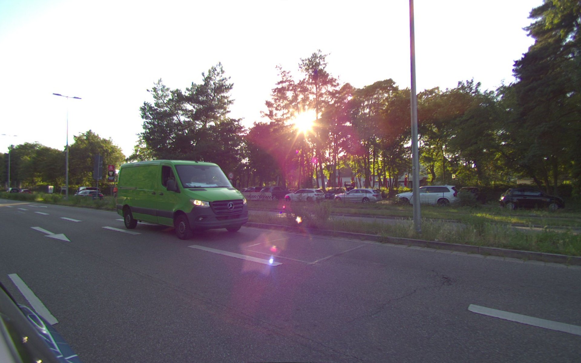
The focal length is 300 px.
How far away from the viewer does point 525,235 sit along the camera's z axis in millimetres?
6555

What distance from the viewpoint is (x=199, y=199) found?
8677 mm

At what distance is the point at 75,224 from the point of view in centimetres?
1284

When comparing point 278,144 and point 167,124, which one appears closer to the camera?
point 167,124

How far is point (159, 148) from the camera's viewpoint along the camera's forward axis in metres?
31.9

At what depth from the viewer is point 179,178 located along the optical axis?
427 inches

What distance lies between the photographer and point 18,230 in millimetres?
10975

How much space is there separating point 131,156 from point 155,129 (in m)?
12.7

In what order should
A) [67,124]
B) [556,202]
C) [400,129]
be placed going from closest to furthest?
[556,202] < [67,124] < [400,129]

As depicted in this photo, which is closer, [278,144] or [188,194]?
[188,194]

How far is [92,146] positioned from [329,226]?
68.5 meters

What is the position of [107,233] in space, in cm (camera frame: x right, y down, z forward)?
(-592, 170, 1003)

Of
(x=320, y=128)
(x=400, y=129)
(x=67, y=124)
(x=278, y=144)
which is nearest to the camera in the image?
(x=67, y=124)

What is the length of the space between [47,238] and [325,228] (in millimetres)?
8239

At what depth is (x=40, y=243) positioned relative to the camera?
324 inches

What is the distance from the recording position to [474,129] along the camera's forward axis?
28.0 m

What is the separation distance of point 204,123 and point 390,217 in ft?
80.2

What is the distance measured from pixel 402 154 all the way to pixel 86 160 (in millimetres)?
59699

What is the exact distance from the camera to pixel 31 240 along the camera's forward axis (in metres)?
8.82

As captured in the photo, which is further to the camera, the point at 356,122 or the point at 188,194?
the point at 356,122

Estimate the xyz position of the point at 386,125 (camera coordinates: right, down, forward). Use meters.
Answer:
(12.62, -6.68, 38.05)

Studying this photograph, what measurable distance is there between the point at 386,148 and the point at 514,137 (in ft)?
43.8

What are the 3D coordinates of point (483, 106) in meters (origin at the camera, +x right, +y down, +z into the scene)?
(19.50, -7.11, 29.82)
